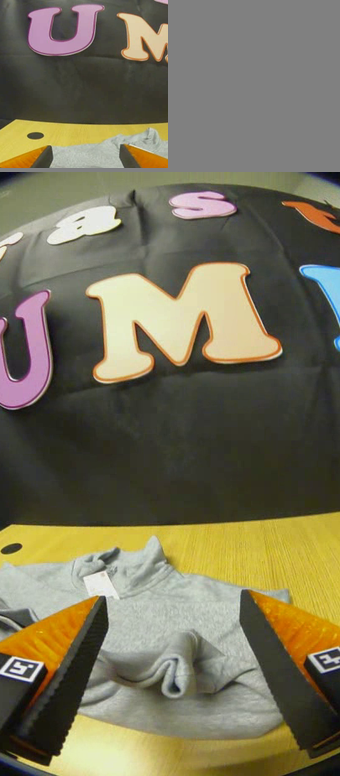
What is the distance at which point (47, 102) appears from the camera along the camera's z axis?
0.48 m

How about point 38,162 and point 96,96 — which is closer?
point 38,162

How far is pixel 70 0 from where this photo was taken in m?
0.43

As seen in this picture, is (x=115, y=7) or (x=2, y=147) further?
(x=115, y=7)

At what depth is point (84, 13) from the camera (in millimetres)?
439

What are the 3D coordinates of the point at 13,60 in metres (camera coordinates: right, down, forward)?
(-0.260, -0.104, 0.451)

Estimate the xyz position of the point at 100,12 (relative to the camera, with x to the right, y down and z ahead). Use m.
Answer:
(0.060, -0.303, 0.442)

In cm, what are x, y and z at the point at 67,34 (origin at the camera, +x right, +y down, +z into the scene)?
(-5.8, -19.7, 44.6)

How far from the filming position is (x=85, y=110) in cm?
49.0

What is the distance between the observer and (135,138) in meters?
0.35

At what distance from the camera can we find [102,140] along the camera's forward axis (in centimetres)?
37.3

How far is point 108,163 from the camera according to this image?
245mm

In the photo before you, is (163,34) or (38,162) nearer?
(38,162)

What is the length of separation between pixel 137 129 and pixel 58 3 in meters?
0.63

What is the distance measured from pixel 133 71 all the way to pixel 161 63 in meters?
0.13

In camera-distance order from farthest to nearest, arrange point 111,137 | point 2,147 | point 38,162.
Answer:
point 111,137 → point 2,147 → point 38,162

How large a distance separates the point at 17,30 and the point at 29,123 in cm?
40.6

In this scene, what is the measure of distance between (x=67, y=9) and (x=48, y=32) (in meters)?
0.13

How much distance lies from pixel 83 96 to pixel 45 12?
1.277ft

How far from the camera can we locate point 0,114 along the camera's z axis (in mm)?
478

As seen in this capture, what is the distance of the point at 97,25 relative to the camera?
17.58 inches

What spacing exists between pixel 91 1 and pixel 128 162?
1.843ft

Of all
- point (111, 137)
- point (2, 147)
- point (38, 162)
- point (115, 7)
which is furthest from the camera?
point (115, 7)
